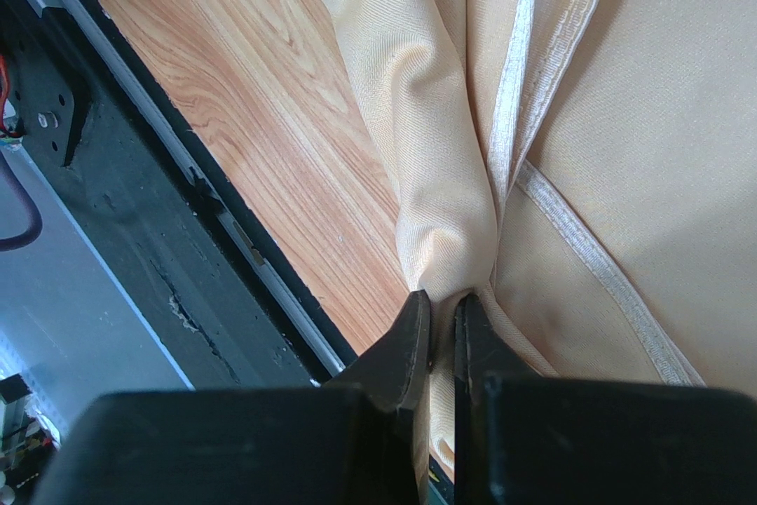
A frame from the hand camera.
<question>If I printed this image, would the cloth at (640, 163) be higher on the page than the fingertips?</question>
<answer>Yes.</answer>
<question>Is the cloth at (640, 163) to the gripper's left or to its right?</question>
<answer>Right, I think.</answer>
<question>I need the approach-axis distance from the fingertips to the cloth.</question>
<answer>That'd be 1.4cm.</answer>
